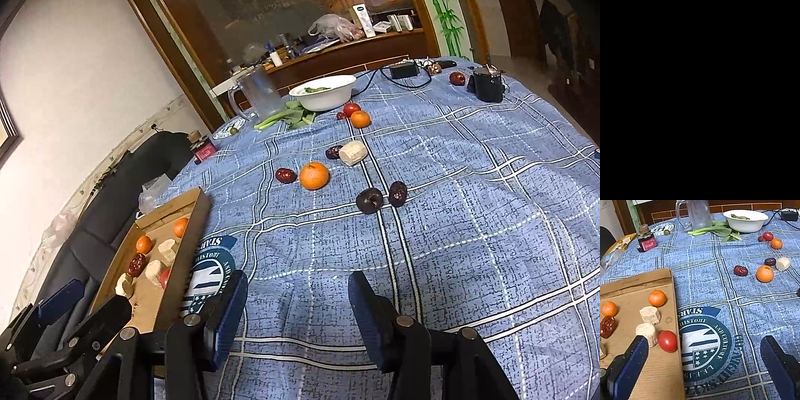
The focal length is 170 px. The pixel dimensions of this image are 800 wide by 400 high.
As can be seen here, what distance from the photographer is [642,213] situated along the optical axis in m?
1.231

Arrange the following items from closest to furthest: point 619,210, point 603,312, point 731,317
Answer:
point 731,317 → point 603,312 → point 619,210

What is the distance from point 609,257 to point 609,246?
31.6 cm

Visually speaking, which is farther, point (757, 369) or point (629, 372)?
point (757, 369)

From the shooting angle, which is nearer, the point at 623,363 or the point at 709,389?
the point at 623,363

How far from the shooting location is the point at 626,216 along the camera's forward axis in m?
1.378

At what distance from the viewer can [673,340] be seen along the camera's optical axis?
238 millimetres

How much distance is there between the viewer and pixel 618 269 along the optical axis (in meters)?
0.464

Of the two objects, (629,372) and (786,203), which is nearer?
(629,372)

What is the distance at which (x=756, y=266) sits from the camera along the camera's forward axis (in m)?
0.360

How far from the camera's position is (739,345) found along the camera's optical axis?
23.5 cm

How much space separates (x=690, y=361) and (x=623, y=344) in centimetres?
12.3

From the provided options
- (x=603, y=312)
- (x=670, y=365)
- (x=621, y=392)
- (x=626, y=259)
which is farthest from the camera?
(x=626, y=259)

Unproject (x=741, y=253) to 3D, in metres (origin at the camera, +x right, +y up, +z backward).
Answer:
(0.107, 0.119, -0.421)

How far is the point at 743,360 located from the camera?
21.9 cm

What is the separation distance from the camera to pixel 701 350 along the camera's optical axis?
0.809 feet

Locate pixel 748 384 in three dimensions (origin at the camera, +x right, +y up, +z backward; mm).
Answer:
(60, -109, -192)

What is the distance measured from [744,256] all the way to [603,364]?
392 millimetres

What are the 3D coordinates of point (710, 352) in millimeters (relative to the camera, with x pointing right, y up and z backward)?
(15, -76, -239)

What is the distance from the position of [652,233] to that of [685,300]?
323mm

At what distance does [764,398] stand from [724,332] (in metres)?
0.122

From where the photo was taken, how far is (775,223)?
1.784ft

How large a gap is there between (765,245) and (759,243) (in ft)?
0.057
